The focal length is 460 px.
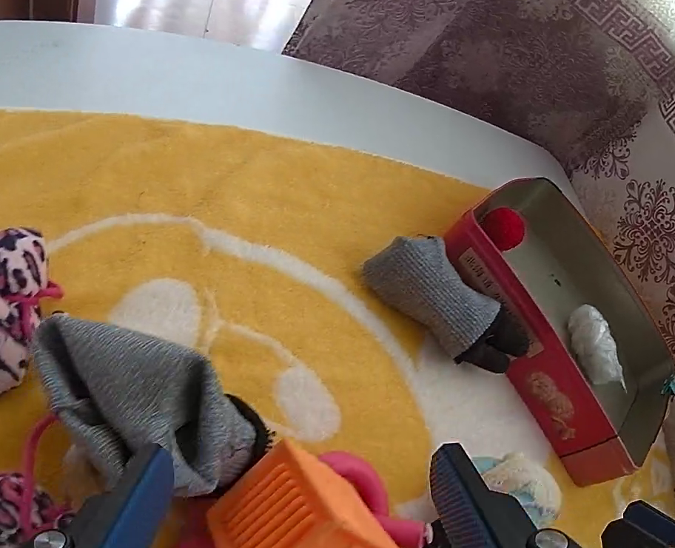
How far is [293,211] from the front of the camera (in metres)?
0.33

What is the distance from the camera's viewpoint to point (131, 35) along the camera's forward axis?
0.39 metres

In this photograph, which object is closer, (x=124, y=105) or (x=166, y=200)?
(x=166, y=200)

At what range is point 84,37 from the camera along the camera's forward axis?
1.198 feet

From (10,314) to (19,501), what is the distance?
0.09 m

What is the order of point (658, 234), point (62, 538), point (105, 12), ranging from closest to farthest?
point (62, 538) < point (658, 234) < point (105, 12)

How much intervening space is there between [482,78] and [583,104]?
0.14 metres

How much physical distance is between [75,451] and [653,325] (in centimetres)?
48.9

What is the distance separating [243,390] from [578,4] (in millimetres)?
546

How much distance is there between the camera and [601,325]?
14.18 inches

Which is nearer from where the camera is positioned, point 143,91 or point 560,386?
point 560,386

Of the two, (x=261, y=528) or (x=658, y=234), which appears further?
(x=658, y=234)

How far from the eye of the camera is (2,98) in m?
0.28

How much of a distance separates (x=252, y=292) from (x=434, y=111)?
36.6cm

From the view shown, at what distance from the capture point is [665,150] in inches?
16.50

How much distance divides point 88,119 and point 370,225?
0.24m

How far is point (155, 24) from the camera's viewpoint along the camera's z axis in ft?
5.01

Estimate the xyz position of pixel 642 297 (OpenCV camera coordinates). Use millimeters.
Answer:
(364, 16, 454)

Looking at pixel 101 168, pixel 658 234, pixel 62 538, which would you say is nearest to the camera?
pixel 62 538

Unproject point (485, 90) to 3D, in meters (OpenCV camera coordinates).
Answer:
(0.211, -0.263, 0.586)

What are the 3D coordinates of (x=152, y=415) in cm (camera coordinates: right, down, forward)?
(-6.1, 4.6, 13.6)

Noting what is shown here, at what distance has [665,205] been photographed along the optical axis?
0.42 meters

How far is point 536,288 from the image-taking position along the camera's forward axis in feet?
1.33
